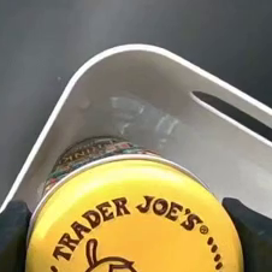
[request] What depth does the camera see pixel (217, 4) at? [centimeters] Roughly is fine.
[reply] around 23cm
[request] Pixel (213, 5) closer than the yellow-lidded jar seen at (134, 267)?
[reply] no
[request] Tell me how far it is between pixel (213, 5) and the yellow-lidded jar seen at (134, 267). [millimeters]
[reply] around 187mm
